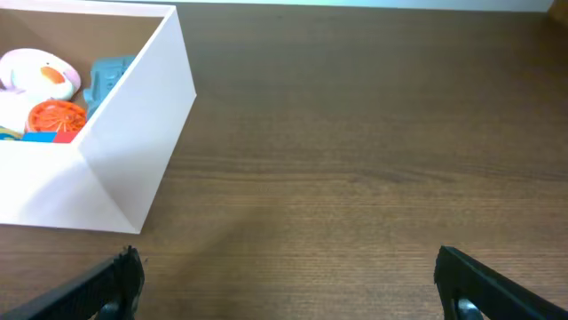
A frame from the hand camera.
distance camera to pixel column 461, row 185 (centimetres) = 27.5
pixel column 264, row 43 to pixel column 426, row 279 dist (centimetres) = 37.8
depth order pixel column 426, row 279 vs pixel column 343, row 210 - farther = pixel column 343, row 210
pixel column 534, row 152-to-pixel column 264, row 43 depth gap (centimetres) = 13.5
real distance pixel column 534, row 152 to pixel column 343, row 210 (centimetres) = 23.3
pixel column 89, row 208 camera range (centimetres) = 19.6
